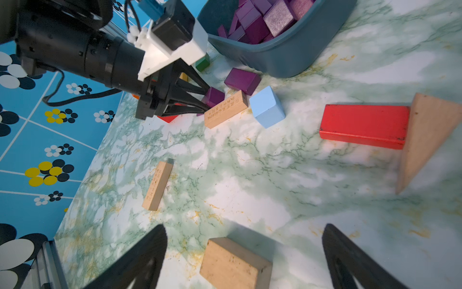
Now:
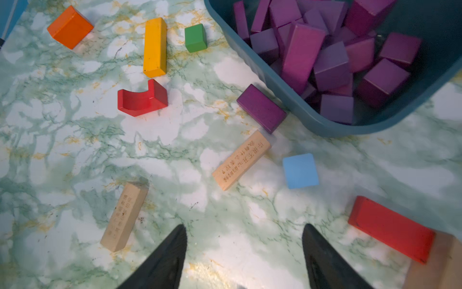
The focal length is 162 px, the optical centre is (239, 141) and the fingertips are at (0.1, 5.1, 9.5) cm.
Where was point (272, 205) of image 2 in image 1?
[254, 146]
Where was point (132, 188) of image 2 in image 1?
[161, 163]
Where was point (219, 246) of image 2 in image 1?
[216, 192]
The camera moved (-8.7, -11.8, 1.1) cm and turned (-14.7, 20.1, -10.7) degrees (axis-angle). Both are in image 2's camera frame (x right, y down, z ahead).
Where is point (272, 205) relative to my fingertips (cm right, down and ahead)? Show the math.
Same point in image 1: (254, 146)
Lens distortion: small
With the camera's turn undone = (254, 146) rotated by (14.7, -20.1, 10.7) degrees = (199, 100)
Parallax in y = 100 - 205 = -105 px
Pixels from centre = 100 - 141 = -41 px
Depth = (focal length * move down - pixels from centre * move ahead) / parallax = (162 * (-11.8) - (-41) * 1.1) / (-105) = (-1911.6 - (-45.1)) / (-105) = -1866.5 / (-105) = 17.8 cm
Right of the camera ~ 3.5 cm
Down from the camera ~ 6.5 cm
Offset = (right, down, depth) - fingertips = (3.5, 6.5, 17.8) - (0.1, 5.1, 9.5) = (3.4, 1.4, 8.3) cm
Between the fingers? no
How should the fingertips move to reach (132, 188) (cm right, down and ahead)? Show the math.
Same point in image 1: (161, 163)
Lens distortion: small
With the camera's turn undone = (161, 163) rotated by (14.7, -20.1, 10.7) degrees = (71, 95)
Parallax in y = 95 - 188 = -93 px
Pixels from centre = 95 - 141 = -46 px
Depth = (focal length * move down - pixels from centre * move ahead) / parallax = (162 * (-11.8) - (-46) * 1.1) / (-93) = (-1911.6 - (-50.6)) / (-93) = -1861 / (-93) = 20.0 cm
Right of the camera ~ -13.4 cm
Down from the camera ~ 5.5 cm
Offset = (right, down, depth) - fingertips = (-13.4, 5.5, 20.0) - (0.1, 5.1, 9.5) = (-13.5, 0.4, 10.5) cm
Between the fingers? no
